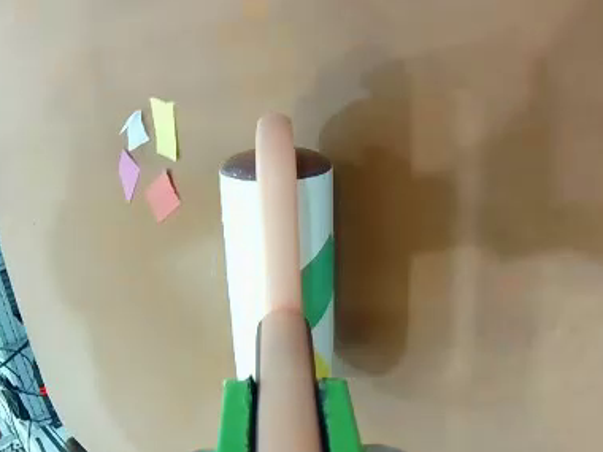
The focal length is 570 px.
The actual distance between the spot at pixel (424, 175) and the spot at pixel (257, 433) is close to 0.109 m.
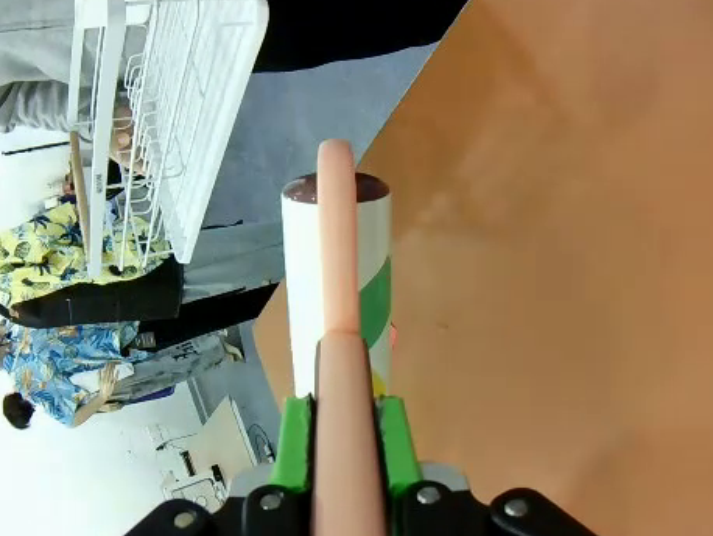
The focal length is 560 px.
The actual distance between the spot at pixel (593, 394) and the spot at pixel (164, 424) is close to 5.598 m.
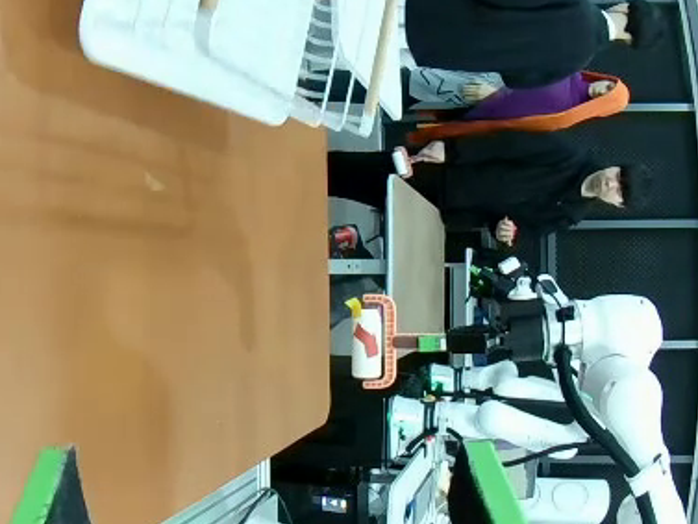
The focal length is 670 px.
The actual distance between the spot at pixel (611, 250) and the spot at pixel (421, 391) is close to 1.862 m.
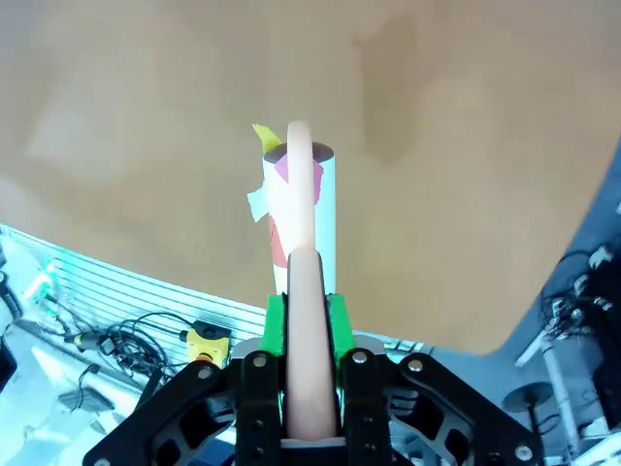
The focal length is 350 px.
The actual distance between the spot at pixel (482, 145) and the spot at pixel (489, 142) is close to 0.008 m.
